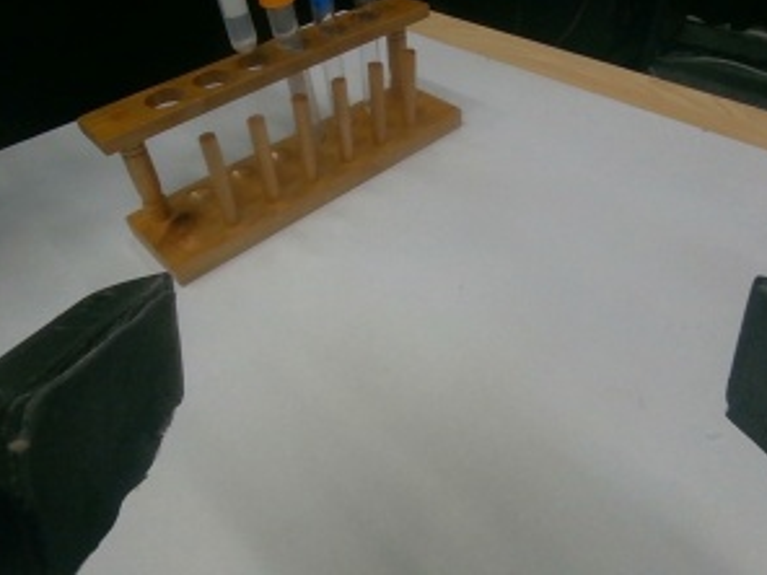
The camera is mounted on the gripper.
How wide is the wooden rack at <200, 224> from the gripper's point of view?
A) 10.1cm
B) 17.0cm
A)
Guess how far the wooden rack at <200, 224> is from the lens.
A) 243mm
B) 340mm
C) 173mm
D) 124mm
B)
